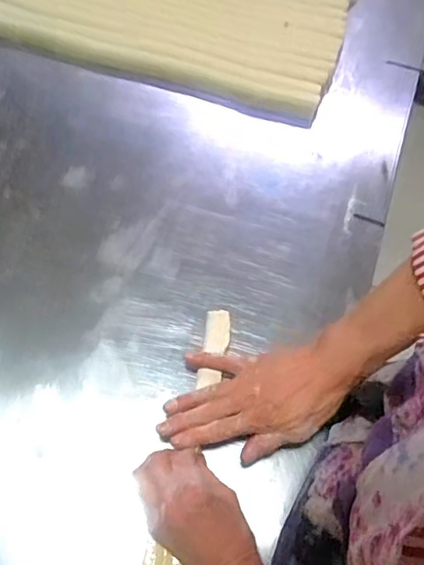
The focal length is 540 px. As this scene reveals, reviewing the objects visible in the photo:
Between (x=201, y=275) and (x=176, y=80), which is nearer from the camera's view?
(x=201, y=275)

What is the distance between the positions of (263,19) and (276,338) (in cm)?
42.4

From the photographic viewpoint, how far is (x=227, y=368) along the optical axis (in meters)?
0.519

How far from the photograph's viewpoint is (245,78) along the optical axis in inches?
27.81

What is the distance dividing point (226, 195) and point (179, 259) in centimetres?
10.0

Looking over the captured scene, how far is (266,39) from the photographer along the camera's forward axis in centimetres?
74.1

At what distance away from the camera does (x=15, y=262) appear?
23.12 inches

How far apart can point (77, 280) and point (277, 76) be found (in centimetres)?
35.0

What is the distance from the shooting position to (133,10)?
2.446 feet

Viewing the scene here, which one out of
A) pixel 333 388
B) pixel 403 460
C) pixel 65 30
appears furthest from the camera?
pixel 65 30

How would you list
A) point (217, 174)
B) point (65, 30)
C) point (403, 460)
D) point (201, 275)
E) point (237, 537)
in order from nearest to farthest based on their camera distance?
point (403, 460)
point (237, 537)
point (201, 275)
point (217, 174)
point (65, 30)

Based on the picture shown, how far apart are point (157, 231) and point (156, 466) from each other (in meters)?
0.280

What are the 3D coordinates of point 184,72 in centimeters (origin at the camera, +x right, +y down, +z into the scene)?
(-3.4, -24.0, 69.5)

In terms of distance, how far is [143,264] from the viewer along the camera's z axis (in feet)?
1.961

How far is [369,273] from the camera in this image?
1.976 feet

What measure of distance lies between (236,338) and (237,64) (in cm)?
35.1

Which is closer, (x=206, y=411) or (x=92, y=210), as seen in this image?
(x=206, y=411)

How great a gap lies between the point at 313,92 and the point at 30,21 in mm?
367

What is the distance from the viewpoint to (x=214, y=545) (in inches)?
14.79

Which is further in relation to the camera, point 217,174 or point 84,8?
point 84,8

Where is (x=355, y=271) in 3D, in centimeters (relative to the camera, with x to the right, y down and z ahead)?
(15.4, -0.8, 60.1)

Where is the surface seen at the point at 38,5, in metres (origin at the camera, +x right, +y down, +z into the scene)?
(-0.220, -0.339, 0.752)

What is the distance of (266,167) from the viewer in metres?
0.676
